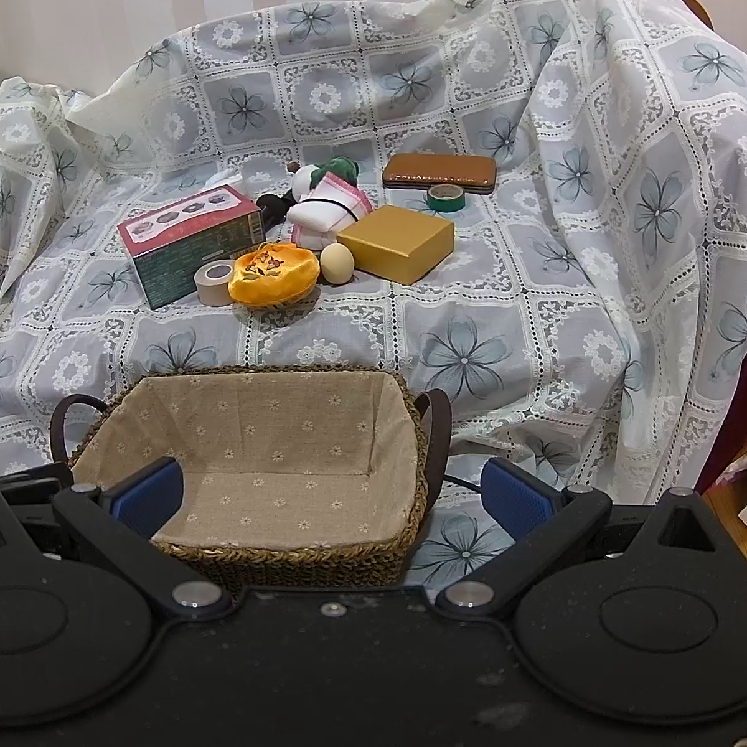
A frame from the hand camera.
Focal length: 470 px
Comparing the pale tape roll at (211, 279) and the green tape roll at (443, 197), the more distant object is the green tape roll.
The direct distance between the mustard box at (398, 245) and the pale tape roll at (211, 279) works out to seventeen centimetres.
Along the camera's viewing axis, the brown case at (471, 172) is fifty-six centimetres out.
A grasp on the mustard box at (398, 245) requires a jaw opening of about ten centimetres.
